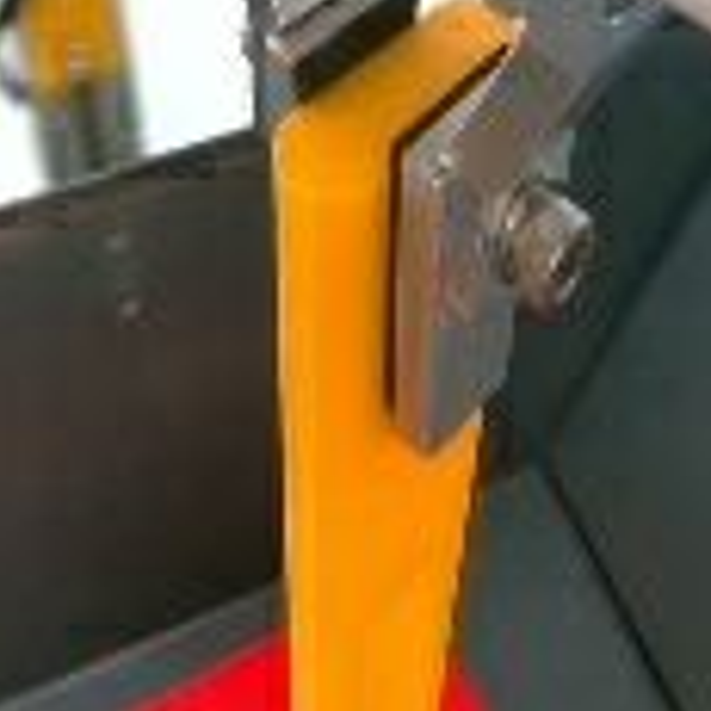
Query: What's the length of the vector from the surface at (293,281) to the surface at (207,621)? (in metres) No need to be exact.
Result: 0.29
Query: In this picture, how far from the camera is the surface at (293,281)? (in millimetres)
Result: 139
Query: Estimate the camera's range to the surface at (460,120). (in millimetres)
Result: 130
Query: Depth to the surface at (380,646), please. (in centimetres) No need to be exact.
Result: 20
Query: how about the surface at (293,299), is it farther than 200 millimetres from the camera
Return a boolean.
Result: False
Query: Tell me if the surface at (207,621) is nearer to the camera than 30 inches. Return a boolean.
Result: True
